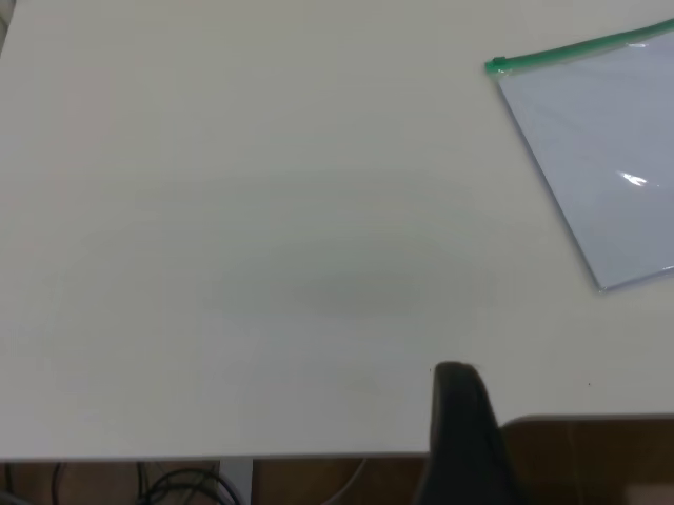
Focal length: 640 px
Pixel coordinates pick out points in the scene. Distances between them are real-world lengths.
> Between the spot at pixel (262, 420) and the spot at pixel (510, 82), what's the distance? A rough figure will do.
Around 365 mm
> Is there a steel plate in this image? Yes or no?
No
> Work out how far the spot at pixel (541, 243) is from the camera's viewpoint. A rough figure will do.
Around 518 mm
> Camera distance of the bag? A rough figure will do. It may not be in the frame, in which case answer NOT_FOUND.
Around 554 mm
